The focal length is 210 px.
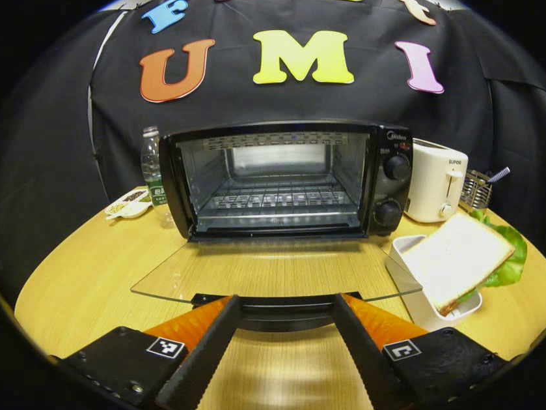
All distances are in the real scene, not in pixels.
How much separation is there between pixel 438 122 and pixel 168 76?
987mm

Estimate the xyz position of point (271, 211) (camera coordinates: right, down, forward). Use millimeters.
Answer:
(-3, 11, 313)

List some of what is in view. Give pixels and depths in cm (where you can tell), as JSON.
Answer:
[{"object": "wire holder", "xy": [477, 191]}, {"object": "white toaster", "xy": [435, 182], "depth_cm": 26.2}, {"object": "black electric oven", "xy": [282, 175], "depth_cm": 45.8}, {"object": "small dish", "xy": [129, 203], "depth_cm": 45.5}, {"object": "water bottle", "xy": [151, 162]}, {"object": "white tray", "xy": [422, 302], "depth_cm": 13.8}]

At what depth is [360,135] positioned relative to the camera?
21.6cm

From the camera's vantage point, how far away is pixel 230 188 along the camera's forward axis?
399 millimetres

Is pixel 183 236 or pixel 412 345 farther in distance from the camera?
pixel 183 236

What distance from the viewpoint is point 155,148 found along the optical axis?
31.1cm

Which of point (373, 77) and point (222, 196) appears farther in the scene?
point (373, 77)

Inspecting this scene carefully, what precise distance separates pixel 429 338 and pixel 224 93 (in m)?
0.739

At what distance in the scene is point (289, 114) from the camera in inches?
22.97

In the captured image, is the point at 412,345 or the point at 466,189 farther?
the point at 466,189

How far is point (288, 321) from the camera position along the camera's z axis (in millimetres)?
134

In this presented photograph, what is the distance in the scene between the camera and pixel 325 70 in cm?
52.1

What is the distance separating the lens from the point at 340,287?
212mm

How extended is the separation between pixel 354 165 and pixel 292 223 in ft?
0.425

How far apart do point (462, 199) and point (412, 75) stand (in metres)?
0.531

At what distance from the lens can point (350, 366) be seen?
0.387 feet

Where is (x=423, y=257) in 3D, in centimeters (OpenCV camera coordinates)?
(16.8, 6.7, 18.3)
